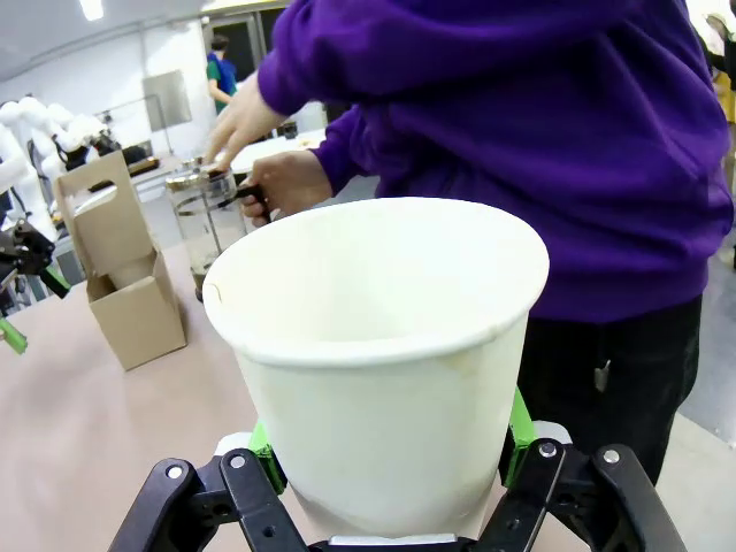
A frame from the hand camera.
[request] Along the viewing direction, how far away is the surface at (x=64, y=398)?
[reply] 377 mm
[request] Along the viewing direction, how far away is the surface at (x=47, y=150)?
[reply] 1955 mm
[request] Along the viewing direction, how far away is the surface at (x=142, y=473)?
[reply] 283 mm
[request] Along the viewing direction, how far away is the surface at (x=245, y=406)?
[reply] 345 mm
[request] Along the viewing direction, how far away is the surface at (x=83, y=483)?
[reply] 271 mm
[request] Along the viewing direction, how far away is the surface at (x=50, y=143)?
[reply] 1950 mm
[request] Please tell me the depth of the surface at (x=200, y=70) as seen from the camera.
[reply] 5228 mm
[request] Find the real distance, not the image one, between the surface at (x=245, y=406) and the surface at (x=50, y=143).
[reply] 2660 mm
